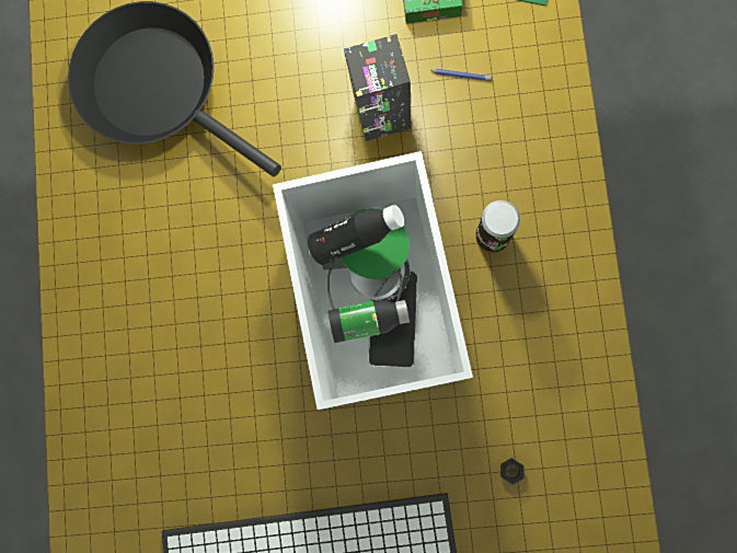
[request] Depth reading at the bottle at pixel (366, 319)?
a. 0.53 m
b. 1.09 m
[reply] b
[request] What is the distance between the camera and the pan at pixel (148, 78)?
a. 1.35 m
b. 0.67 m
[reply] a
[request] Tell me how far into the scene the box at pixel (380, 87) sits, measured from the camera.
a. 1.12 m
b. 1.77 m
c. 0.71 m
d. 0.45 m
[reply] a
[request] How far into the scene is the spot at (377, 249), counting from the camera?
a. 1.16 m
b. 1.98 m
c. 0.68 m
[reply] a
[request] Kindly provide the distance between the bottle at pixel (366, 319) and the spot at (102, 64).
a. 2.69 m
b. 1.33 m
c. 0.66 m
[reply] c
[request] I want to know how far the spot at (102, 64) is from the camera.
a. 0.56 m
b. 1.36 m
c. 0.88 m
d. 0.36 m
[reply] b
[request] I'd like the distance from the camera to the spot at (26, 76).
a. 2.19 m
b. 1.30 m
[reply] a
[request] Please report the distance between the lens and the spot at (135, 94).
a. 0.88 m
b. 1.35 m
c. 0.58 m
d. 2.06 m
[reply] b
